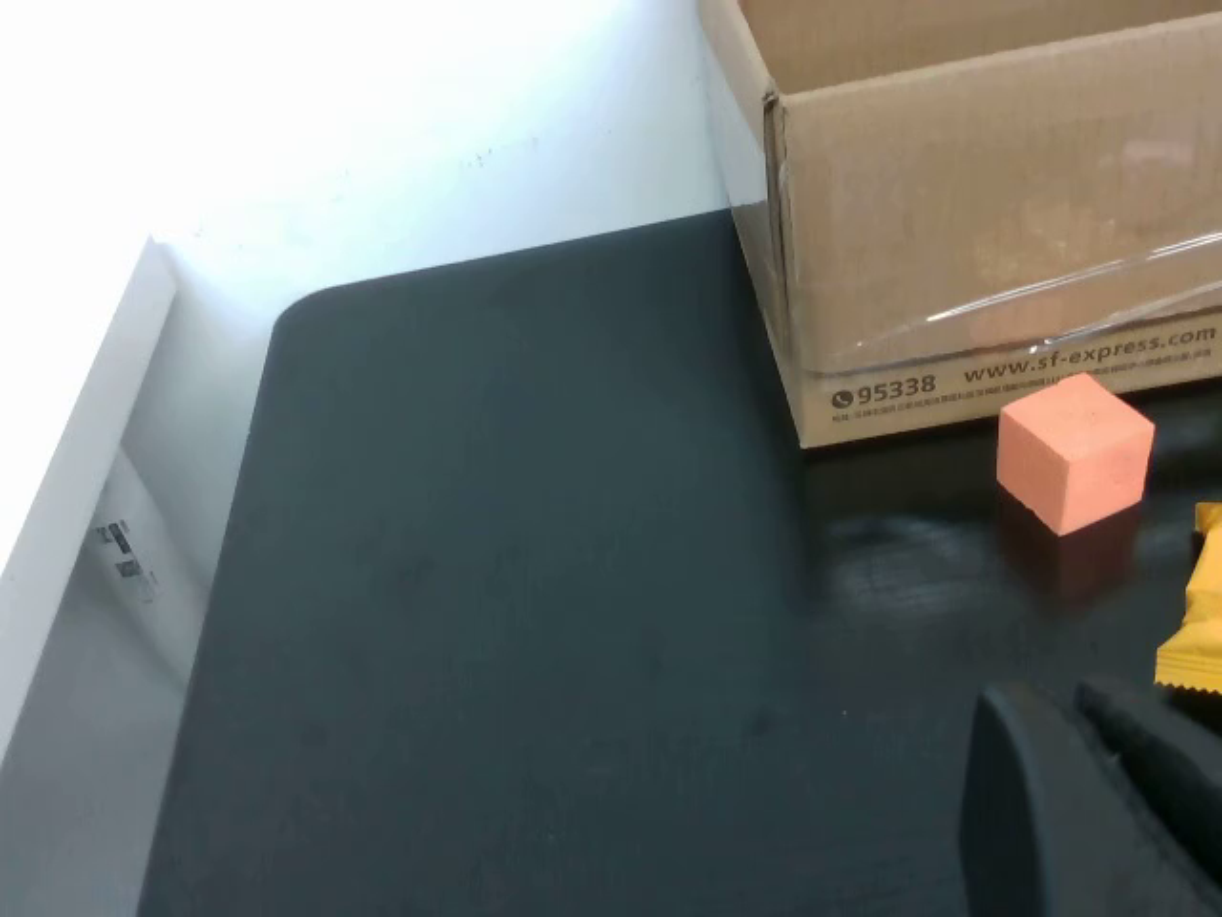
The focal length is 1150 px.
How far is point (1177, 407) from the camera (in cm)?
45.5
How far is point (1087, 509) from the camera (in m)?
0.412
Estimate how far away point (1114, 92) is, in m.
0.371
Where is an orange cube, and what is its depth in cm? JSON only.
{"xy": [1074, 449], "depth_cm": 39.7}
